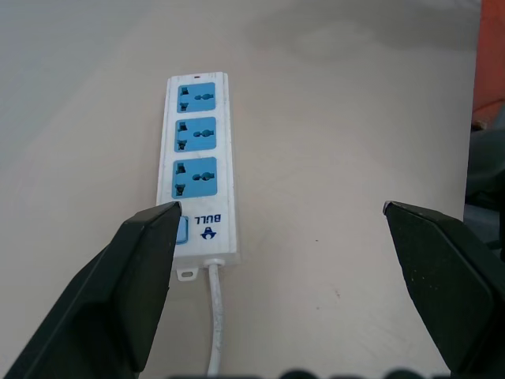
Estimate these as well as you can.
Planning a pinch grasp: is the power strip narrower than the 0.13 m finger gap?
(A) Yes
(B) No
A
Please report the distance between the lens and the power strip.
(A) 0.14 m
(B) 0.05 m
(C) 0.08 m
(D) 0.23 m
D
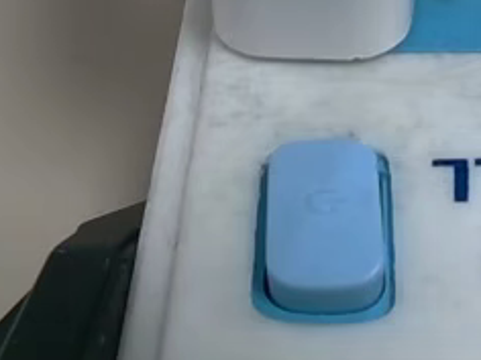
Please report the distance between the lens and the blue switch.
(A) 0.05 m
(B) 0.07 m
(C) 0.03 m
B
